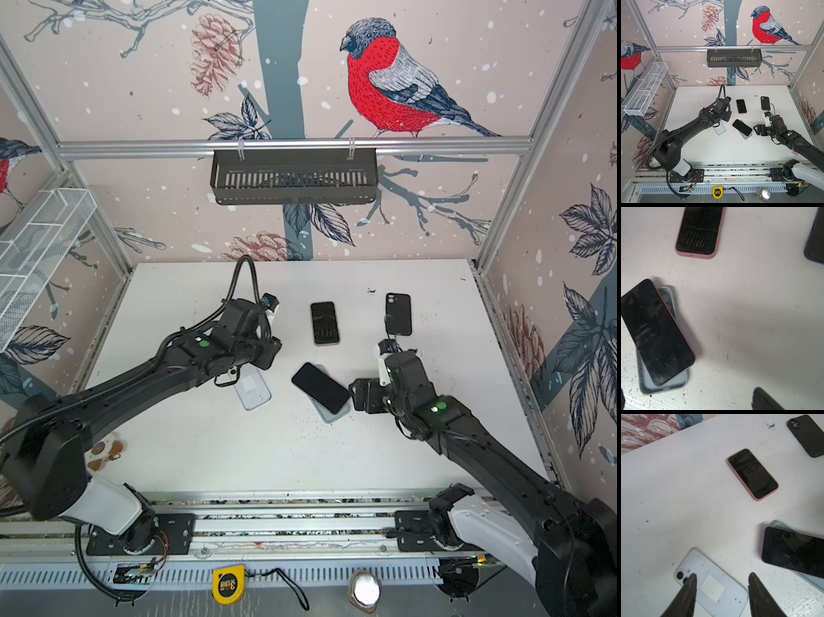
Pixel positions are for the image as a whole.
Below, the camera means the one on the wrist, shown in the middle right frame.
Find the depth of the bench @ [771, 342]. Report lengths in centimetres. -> I'd estimate 22.0 centimetres.
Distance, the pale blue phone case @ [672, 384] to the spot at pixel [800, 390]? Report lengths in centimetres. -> They're about 17.0 centimetres apart.
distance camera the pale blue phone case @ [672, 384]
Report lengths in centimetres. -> Its depth is about 19.4 centimetres.
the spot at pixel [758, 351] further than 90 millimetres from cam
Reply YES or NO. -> YES
